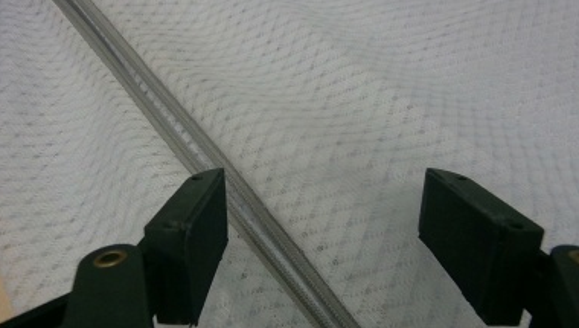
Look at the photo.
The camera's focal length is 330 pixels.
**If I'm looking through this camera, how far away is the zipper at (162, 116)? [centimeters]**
around 15.6 cm

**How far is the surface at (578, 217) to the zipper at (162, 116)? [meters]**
around 0.176 m

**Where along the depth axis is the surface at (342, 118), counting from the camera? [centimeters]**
around 15.0 cm

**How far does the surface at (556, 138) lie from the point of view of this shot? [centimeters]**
around 13.5 cm

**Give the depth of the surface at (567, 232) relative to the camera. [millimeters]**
around 116 mm

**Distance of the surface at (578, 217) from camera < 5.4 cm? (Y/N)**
N

